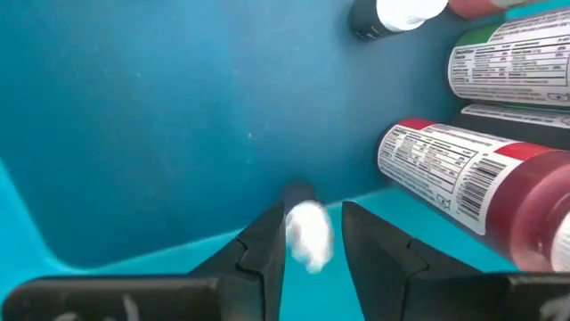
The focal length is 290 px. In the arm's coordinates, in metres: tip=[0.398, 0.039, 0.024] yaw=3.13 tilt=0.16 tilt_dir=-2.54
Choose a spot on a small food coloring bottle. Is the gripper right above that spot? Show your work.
Small food coloring bottle: at (310, 235)
Spot straight below the gripper: (314, 211)
Error right in the picture ≈ -0.002 m
Error up in the picture ≈ -0.006 m
Picture right, in the arm's axes = (cos(yaw), sin(yaw)) = (cos(3.13), sin(3.13)) = (-1.000, 0.012)
Picture up, in the arm's axes = (-sin(yaw), cos(yaw)) = (-0.012, -1.000)
Move = error right * picture right + error up * picture up = -0.002 * (-1.000, 0.012) + (-0.006) * (-0.012, -1.000) = (0.002, 0.006) m
Goal = tip + move = (0.398, 0.039) + (0.002, 0.006) = (0.400, 0.045) m
Length of the move = sqrt(0.002^2 + 0.006^2) = 0.006 m
Lined up (within 0.02 m)? 0.006 < 0.02, so yes
